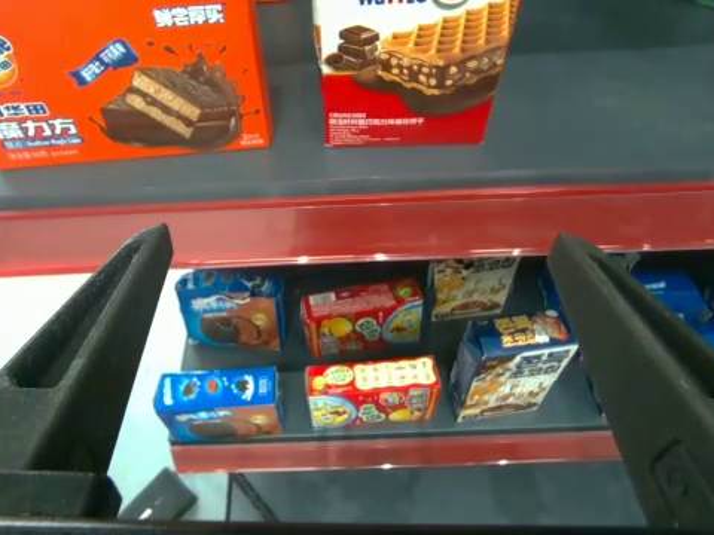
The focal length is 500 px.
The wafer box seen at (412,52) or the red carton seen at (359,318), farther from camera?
The red carton
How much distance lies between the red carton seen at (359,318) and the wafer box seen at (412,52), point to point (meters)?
0.398 m
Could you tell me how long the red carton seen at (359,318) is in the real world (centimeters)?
14.7 cm
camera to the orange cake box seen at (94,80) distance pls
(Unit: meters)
0.258 m
